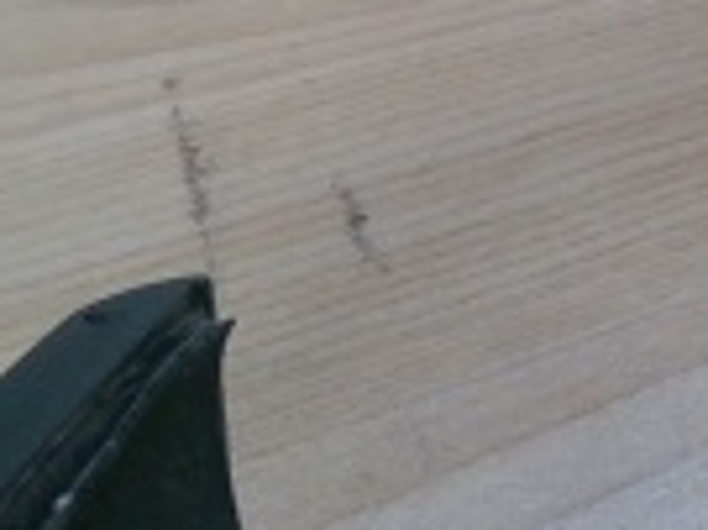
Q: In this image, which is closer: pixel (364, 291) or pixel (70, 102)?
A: pixel (364, 291)
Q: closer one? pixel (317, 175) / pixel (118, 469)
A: pixel (118, 469)
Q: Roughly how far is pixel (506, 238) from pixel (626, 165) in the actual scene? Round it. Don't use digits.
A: two centimetres
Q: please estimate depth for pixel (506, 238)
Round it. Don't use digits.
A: sixteen centimetres
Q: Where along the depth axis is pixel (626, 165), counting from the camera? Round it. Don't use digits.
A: sixteen centimetres
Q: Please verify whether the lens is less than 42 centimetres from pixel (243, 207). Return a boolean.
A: true
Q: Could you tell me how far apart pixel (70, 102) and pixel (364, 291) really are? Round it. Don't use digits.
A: six centimetres
